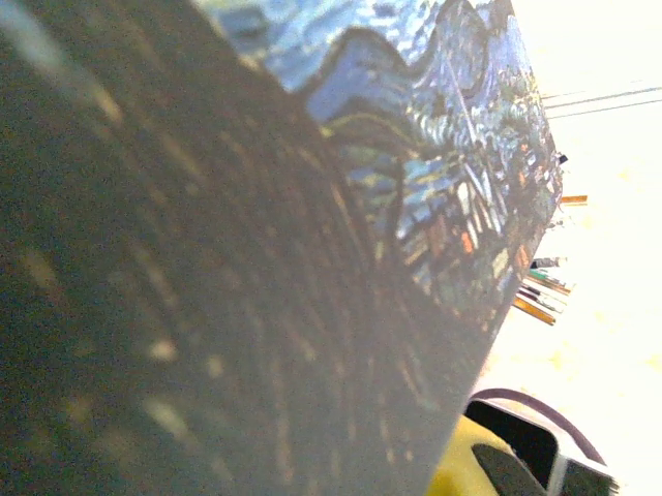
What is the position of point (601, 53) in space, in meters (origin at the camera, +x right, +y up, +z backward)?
(0.392, 0.279, -0.573)

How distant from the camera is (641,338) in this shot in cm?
58.3

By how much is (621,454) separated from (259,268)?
28.77 inches

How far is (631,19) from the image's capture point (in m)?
0.514

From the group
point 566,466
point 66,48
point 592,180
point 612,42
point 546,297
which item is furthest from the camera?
point 592,180

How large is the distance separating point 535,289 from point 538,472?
168 mm

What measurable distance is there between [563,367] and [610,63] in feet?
1.500

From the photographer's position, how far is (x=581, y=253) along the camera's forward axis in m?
0.634

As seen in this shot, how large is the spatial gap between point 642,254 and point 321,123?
73.6 centimetres

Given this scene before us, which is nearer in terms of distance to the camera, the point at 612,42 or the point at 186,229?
the point at 186,229

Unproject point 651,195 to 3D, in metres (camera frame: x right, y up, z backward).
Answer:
(0.496, 0.081, -0.614)

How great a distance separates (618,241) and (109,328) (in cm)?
75.1

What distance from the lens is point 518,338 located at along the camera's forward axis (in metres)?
0.641

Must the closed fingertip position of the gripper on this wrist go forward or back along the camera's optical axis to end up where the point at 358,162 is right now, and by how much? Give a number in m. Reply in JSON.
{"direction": "back", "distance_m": 0.048}

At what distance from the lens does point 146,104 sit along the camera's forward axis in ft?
0.107

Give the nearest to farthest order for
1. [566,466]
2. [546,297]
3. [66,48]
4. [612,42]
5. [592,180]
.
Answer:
[66,48]
[566,466]
[546,297]
[612,42]
[592,180]

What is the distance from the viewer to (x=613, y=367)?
58.8 centimetres

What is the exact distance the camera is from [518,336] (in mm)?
642

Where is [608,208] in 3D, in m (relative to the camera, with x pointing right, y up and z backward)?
(0.444, 0.064, -0.633)

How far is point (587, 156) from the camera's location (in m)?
0.658

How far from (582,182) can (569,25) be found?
245 millimetres

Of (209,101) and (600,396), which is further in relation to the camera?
(600,396)

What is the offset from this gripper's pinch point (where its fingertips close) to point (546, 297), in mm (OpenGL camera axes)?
(165, -2, -211)

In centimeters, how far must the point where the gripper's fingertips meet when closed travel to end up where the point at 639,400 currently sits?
67.3

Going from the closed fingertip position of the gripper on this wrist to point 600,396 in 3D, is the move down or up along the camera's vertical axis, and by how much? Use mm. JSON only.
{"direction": "down", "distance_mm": 180}

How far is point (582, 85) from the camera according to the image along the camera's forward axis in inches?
25.29

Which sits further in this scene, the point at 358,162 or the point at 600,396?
the point at 600,396
